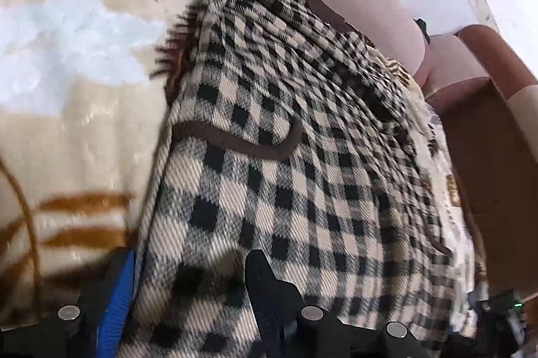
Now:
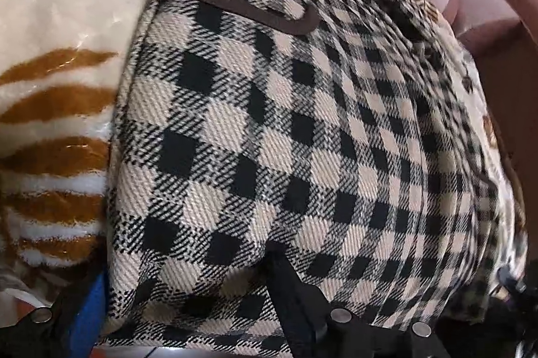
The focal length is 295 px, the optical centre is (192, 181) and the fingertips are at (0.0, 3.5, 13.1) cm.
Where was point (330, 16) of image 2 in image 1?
[310, 124]
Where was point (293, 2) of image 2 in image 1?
[281, 119]
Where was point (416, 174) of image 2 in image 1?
[371, 267]
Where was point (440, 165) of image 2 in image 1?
[394, 255]
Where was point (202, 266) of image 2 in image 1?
[197, 353]
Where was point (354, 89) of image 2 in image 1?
[324, 199]
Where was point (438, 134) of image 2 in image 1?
[395, 228]
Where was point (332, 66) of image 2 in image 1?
[307, 184]
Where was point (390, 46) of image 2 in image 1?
[360, 137]
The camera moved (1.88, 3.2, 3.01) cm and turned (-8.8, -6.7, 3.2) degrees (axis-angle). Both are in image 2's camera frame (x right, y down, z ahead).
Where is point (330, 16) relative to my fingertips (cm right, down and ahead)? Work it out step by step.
Match in image 1: (310, 124)
Lens distortion: too large to triangulate
Estimated depth ≈ 16.5 cm
Right of the camera ≈ 9.5 cm
Down from the camera ≈ -11.4 cm
Offset = (right, down, depth) − fingertips = (9.5, -11.4, 16.5) − (0.0, 3.5, 13.1) = (9.5, -14.9, 3.4) cm
Is that point where the fingertips would close? no
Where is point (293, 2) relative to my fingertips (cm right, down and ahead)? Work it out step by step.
Match in image 1: (281, 119)
Lens distortion: too large to triangulate
Estimated depth ≈ 14.5 cm
Right of the camera ≈ 6.0 cm
Down from the camera ≈ -10.7 cm
Offset = (right, down, depth) − fingertips = (6.0, -10.7, 14.5) − (0.0, 3.5, 13.1) = (6.0, -14.2, 1.4) cm
Is that point where the fingertips would close? no
